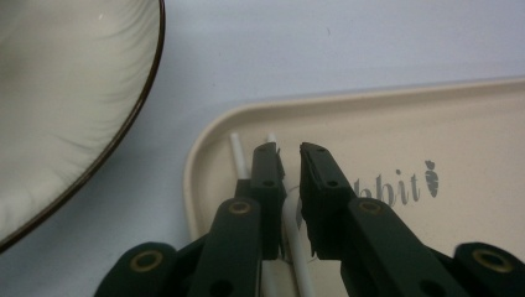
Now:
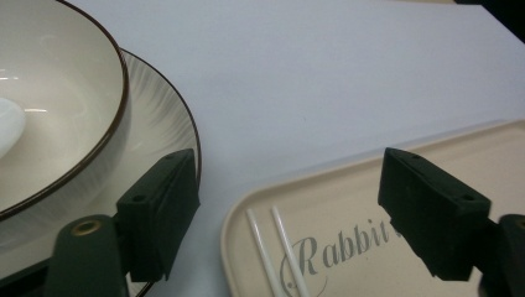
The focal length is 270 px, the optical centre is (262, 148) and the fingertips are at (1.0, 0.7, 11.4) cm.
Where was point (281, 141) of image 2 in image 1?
[292, 54]
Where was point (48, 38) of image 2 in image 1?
out of view
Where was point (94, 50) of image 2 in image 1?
out of view
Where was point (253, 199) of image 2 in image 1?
[241, 121]
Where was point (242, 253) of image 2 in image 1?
[218, 189]
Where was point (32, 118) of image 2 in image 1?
out of view
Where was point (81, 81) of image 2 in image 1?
out of view
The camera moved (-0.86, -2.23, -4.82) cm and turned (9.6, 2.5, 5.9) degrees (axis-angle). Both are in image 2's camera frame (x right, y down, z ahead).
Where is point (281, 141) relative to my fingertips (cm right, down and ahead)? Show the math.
Match in image 1: (292, 54)
Lens distortion: small
Without the rotation = (292, 54) rotated by (-9.6, -2.5, -5.9) degrees = (272, 101)
Disparity in y = 101 - 141 = -40 px
Pixels from centre = 101 - 148 = -47 px
Depth = (focal length * move down - pixels from centre * move ahead) / disparity = (270 * (-2.23) - (-47) * (-4.82)) / (-40) = (-602.1 - 226.54) / (-40) = -828.64 / (-40) = 20.7 cm
Right of the camera = (x - centre x) * depth / focal length = (281 - 262) * 20.7 / 270 = 1.5 cm
Down from the camera = (y - centre y) * depth / focal length = (141 - 148) * 20.7 / 270 = -0.5 cm
Offset = (right, down, depth) - fingertips = (1.5, -0.5, 20.7) - (1.0, 0.7, 11.4) = (0.5, -1.2, 9.3) cm
Between the fingers? no
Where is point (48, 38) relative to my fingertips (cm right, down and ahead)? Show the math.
Match in image 1: out of view, so can't triangulate
Depth ~ 12.6 cm
Right of the camera = (x - centre x) * depth / focal length = (48 - 262) * 12.6 / 270 = -10.0 cm
Down from the camera = (y - centre y) * depth / focal length = (38 - 148) * 12.6 / 270 = -5.1 cm
Offset = (right, down, depth) - fingertips = (-10.0, -5.1, 12.6) - (1.0, 0.7, 11.4) = (-11.0, -5.8, 1.2) cm
Between the fingers? no
